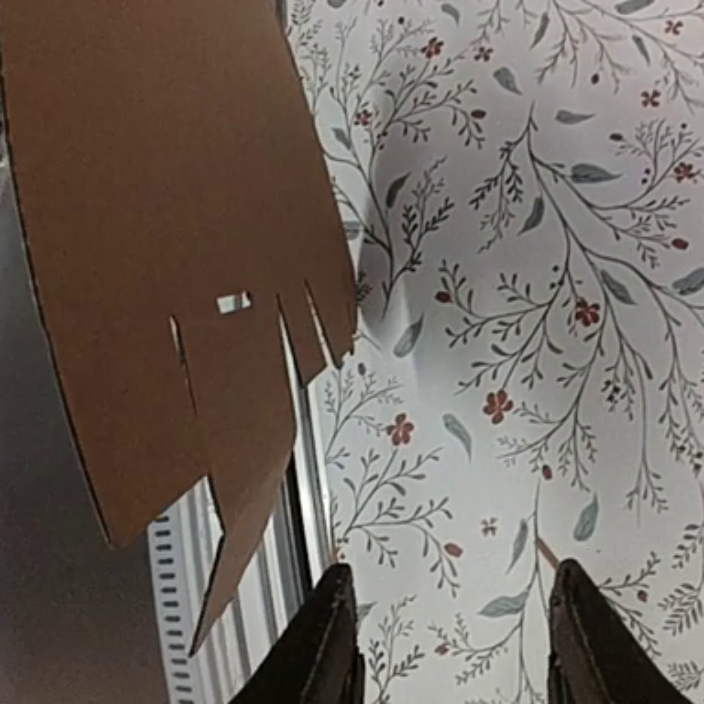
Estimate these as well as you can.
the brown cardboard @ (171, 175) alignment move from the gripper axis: Left 7.4 centimetres; up 4.4 centimetres
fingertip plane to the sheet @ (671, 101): 32.0 centimetres
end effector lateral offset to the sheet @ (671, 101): Right 14.6 centimetres
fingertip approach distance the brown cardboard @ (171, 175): 9.1 centimetres
